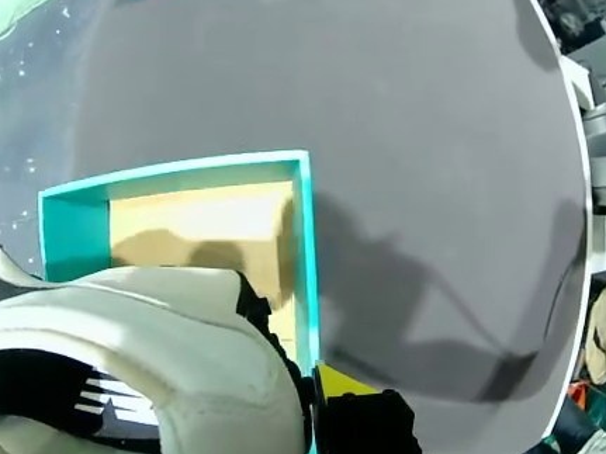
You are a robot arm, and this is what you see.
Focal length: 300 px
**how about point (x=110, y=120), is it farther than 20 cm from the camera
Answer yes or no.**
yes

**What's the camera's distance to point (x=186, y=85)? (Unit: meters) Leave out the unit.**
0.376

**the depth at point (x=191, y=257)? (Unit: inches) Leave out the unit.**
14.7

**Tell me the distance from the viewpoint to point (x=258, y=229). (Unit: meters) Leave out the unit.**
0.379

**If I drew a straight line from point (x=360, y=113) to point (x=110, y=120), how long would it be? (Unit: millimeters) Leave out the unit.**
375

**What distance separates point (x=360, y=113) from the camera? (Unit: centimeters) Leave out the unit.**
39.1

